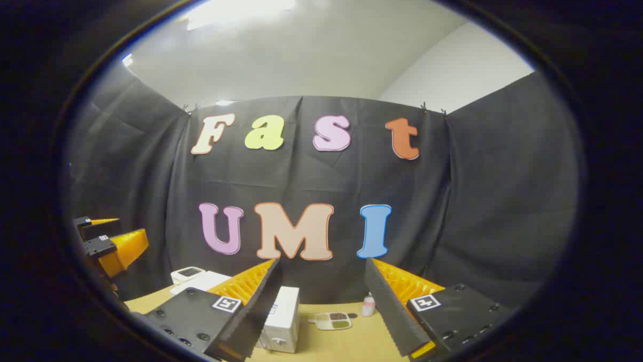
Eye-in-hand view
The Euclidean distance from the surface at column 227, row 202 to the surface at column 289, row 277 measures 21.4 inches.
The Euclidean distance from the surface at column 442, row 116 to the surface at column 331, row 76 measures 64.3 inches.
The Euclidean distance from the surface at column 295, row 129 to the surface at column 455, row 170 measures 37.6 inches.
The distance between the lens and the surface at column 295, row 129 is 34.8 inches.
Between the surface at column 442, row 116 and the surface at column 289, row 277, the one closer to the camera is the surface at column 289, row 277.
